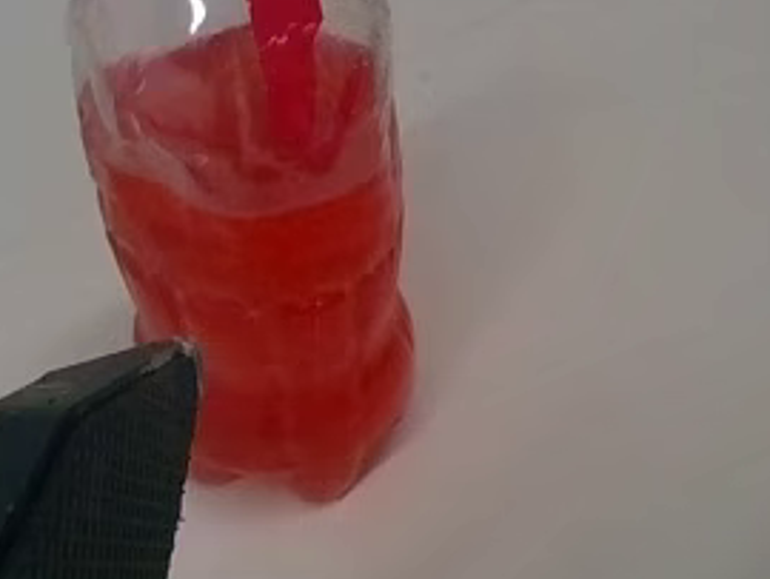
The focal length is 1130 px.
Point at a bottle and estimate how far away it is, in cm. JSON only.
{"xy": [226, 9], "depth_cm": 17.6}
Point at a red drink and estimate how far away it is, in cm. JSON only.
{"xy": [249, 232], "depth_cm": 19.6}
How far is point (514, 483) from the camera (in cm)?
27.0
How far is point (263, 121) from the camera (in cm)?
18.5
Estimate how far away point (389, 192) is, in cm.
21.7
